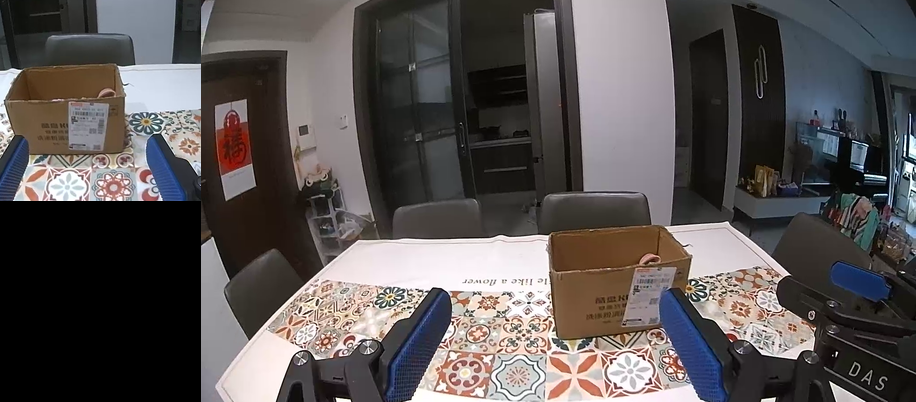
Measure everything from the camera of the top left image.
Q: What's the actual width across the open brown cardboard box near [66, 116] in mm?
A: 228
